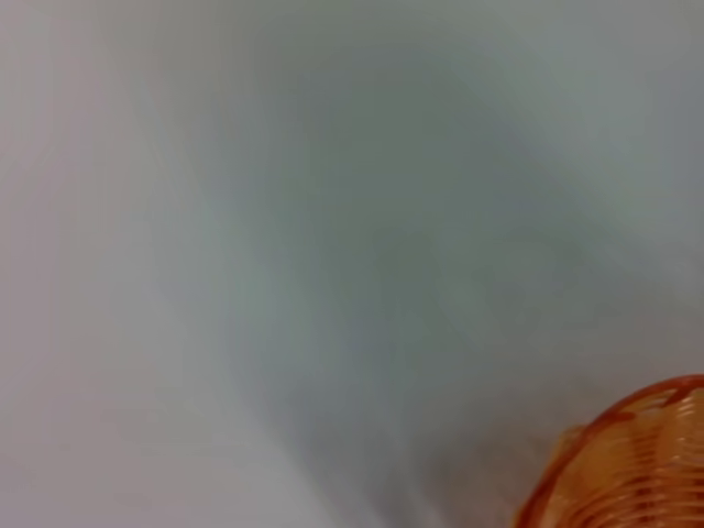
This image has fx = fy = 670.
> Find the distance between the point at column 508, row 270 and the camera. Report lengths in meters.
approximately 0.24 meters
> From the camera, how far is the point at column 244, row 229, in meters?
approximately 0.23 meters
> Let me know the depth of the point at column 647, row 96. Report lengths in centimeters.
approximately 28 centimeters
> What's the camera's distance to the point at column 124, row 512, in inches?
approximately 8 inches
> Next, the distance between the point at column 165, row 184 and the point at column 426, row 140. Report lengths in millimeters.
approximately 97 millimeters
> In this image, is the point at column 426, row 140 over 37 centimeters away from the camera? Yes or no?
no
